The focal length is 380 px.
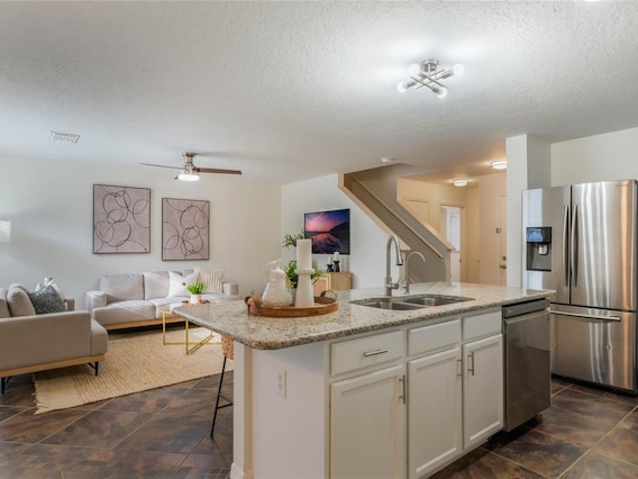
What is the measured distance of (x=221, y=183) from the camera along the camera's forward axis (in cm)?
703

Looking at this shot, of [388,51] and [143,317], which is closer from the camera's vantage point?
[388,51]

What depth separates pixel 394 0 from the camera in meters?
1.76

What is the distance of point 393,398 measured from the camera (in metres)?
1.81

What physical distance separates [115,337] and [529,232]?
5295mm

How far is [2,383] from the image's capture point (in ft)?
11.4

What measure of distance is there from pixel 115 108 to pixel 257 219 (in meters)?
4.30

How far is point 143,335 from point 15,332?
2.06m

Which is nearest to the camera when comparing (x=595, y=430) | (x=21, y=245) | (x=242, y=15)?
(x=242, y=15)

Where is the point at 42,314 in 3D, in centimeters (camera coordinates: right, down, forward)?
(-276, 75, 393)

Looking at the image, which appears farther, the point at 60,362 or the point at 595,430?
the point at 60,362

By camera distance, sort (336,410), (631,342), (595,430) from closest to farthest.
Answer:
(336,410), (595,430), (631,342)

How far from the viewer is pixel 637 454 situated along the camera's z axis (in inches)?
89.8

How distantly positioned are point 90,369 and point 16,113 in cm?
252

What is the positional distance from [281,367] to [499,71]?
7.45 feet

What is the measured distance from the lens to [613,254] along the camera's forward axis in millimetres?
3209

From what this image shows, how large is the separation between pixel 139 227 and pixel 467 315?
5.50 m

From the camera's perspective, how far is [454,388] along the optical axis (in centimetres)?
213

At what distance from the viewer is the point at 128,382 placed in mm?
3623

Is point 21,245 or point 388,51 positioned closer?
point 388,51

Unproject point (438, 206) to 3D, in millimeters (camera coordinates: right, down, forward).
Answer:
(2513, -694, 7909)

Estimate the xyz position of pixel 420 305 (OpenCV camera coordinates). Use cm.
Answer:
(70, 45, 258)

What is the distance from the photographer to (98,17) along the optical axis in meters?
1.96
